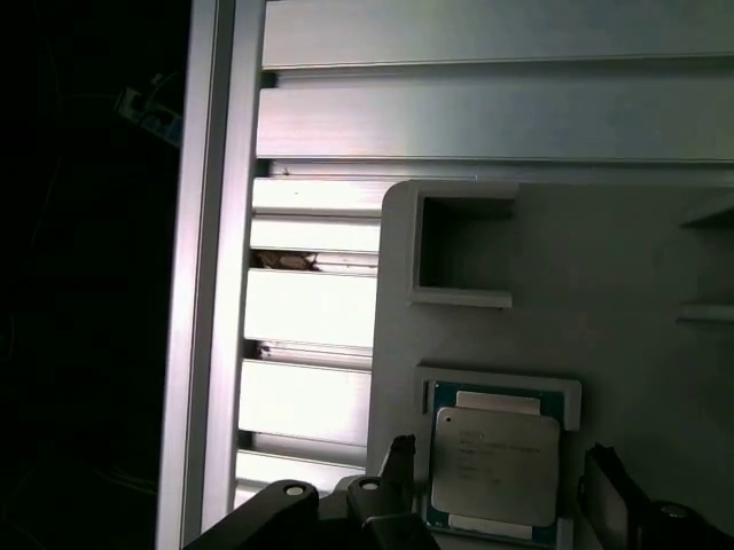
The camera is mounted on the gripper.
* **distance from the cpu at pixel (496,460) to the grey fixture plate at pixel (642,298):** 2.9 inches
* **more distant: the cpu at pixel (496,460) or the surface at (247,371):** the surface at (247,371)
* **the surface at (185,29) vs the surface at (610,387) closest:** the surface at (610,387)
